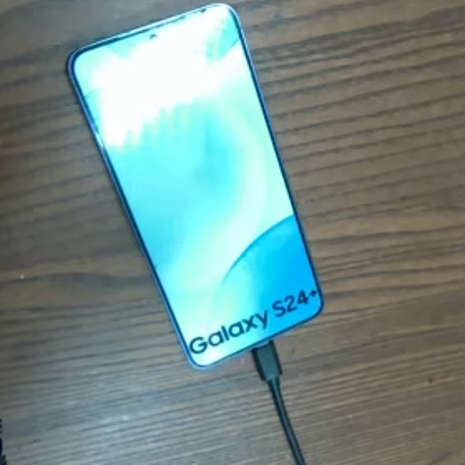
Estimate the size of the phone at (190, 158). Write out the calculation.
True size ≈ 15.6 cm
Opposite edges: (147, 27), (253, 345)
Apparent size = √((253 − 147)² + (345 − 27)²) = 335 px
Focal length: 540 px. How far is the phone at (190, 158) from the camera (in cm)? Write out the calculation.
Distance from the camera = focal length × true size ÷ apparent size = 540 × 15.6 ÷ 335 = 25.1 cm
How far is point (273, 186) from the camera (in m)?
0.256
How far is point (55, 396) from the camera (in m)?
0.256
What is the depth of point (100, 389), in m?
0.262
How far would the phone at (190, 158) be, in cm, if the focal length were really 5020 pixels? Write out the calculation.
Distance from the camera = focal length × true size ÷ apparent size = 5020 × 15.6 ÷ 335 = 233.8 cm
